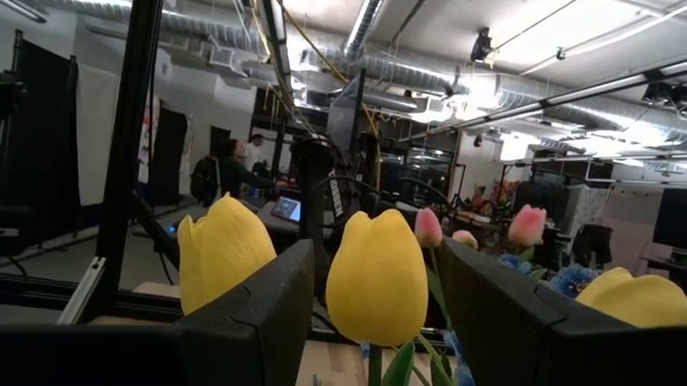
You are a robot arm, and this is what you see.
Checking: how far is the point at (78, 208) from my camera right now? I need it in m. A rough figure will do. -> The depth is 3.30 meters.
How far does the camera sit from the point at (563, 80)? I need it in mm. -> Maybe 4138 millimeters.
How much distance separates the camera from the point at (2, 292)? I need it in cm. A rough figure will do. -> Roughly 63 centimeters.
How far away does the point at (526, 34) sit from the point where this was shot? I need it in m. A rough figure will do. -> 3.52 meters, roughly.
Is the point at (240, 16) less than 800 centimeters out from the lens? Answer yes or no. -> Yes
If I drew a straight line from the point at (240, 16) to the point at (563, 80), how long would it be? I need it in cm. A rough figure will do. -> Estimated: 379 centimeters.
